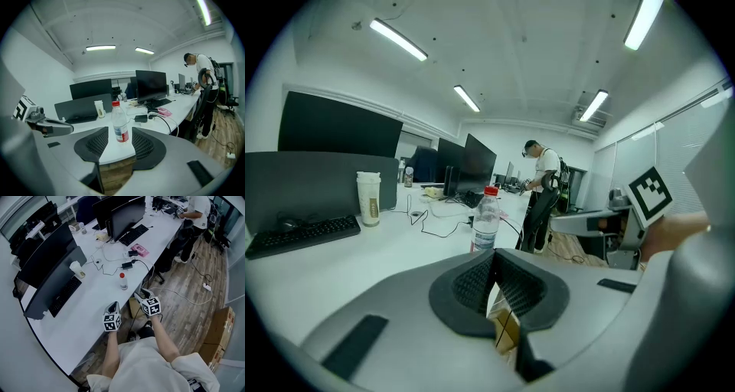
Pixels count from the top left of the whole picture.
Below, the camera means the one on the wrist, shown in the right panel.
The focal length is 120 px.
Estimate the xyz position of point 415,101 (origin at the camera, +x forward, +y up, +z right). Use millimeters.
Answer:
(2116, 2351, -1946)

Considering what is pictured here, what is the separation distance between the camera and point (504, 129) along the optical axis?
11.996 ft

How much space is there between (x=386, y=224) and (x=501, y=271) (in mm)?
509

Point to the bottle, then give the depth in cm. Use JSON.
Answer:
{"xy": [484, 223], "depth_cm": 25.7}

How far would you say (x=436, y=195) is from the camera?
812 millimetres

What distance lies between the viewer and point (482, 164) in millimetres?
921

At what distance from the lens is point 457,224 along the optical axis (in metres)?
0.519

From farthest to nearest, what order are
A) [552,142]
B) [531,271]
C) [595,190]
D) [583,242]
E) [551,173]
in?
[552,142], [595,190], [551,173], [583,242], [531,271]

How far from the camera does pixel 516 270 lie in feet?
0.230

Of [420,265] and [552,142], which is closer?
[420,265]

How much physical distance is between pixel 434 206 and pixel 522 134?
3767mm

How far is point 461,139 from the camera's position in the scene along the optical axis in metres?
4.006

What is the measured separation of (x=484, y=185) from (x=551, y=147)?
10.590 ft

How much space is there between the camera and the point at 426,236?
379 millimetres

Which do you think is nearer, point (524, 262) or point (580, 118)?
point (524, 262)

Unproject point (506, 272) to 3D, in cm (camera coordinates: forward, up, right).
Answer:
(8.0, -6.1, 1.1)

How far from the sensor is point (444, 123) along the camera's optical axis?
325.7 cm

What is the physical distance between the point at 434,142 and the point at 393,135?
346.0 cm
